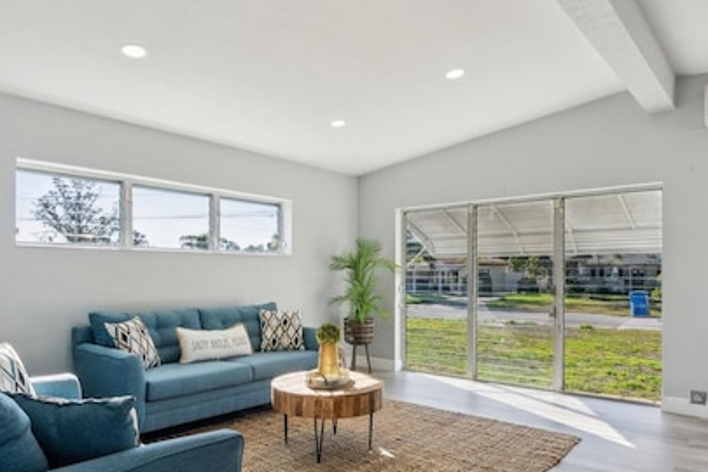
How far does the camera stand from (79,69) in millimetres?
3399

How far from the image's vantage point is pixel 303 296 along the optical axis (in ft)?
19.5

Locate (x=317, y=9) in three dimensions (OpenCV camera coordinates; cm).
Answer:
(-22, -129, 307)

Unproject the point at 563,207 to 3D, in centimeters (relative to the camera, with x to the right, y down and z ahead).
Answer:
(208, -27, 529)

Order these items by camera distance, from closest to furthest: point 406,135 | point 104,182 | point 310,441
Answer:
point 310,441 < point 104,182 < point 406,135

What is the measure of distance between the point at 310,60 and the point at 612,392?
13.4 ft

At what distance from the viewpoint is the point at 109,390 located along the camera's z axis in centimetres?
340

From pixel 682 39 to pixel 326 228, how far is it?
12.5 feet

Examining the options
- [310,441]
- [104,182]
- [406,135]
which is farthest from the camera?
[406,135]

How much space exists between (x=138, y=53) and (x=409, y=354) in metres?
4.48

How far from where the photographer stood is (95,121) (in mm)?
4185

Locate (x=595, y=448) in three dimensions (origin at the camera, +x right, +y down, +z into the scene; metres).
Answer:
(1.64, 1.46, 3.47)

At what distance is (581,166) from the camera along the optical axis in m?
5.08

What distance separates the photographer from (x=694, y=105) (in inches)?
179

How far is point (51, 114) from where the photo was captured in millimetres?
3909

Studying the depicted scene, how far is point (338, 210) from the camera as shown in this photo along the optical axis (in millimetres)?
6467

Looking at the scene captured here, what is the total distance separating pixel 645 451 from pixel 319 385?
7.33ft

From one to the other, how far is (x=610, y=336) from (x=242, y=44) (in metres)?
4.19

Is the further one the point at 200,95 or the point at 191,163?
the point at 191,163

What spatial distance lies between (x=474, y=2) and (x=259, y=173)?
3014 mm

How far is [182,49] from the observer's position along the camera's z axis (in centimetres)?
330

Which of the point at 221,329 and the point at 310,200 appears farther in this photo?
the point at 310,200

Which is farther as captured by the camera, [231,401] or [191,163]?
[191,163]
